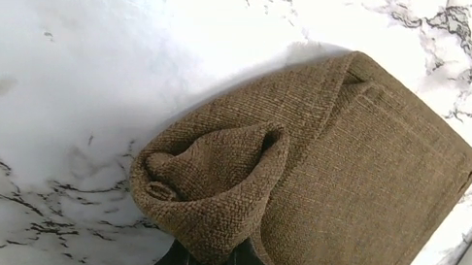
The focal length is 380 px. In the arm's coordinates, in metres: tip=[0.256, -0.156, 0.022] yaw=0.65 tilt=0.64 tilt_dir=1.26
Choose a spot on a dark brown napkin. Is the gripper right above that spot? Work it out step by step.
Dark brown napkin: at (358, 181)
Where the gripper would land: (207, 221)
Offset right in the image ~ 0.085 m
Offset up in the image ~ -0.004 m
Image right, in the arm's axes = (cos(yaw), sin(yaw)) = (cos(0.65), sin(0.65)) = (0.796, 0.605)
Image up, in the arm's axes = (-sin(yaw), cos(yaw)) = (-0.605, 0.796)
Move = offset right * image right + offset up * image up = 0.085 * (0.796, 0.605) + (-0.004) * (-0.605, 0.796) = (0.070, 0.048) m
Target = tip + move = (0.256, -0.156) + (0.070, 0.048) = (0.326, -0.108) m
Length of the move = sqrt(0.070**2 + 0.048**2) = 0.085 m
Lined up (within 0.02 m)? 0.085 >= 0.02, so no
